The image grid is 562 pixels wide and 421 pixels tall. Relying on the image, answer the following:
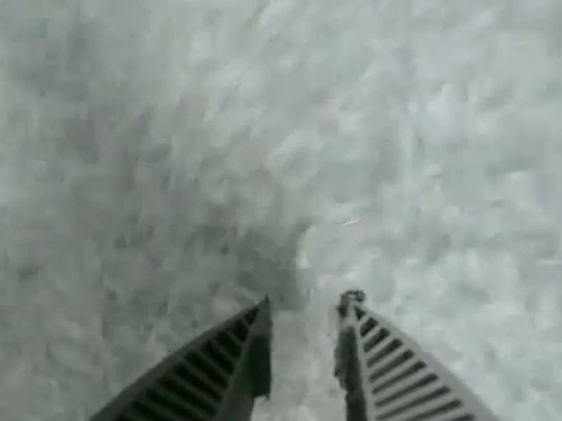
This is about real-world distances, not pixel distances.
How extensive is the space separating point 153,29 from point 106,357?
10.5 cm

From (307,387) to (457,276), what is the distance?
0.172ft

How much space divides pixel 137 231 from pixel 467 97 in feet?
0.351

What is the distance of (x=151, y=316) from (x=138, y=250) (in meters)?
0.020

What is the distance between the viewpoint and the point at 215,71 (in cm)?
18.8

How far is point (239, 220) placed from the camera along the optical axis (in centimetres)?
17.5

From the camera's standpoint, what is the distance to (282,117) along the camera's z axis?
0.596 ft

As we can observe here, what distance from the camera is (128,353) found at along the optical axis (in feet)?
0.559

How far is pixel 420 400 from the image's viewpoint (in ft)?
0.303

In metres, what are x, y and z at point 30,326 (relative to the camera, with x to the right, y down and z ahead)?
(-0.074, 0.034, 0.175)

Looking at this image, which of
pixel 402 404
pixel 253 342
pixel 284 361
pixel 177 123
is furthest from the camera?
pixel 177 123

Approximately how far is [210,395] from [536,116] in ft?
0.414

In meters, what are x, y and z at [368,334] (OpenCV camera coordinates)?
(0.017, 0.024, 0.114)

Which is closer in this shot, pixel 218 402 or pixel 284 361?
pixel 218 402

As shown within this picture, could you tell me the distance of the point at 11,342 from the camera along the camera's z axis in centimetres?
17.5

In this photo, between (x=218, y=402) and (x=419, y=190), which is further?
(x=419, y=190)

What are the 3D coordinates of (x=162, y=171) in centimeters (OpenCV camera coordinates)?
(-3.6, -1.2, 18.2)

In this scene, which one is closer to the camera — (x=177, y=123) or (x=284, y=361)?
(x=284, y=361)

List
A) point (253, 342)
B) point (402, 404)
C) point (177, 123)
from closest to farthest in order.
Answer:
point (402, 404), point (253, 342), point (177, 123)

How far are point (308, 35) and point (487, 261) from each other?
88mm

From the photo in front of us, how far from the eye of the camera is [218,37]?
7.51 inches

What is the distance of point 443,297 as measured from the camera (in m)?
0.164

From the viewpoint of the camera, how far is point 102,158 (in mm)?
185
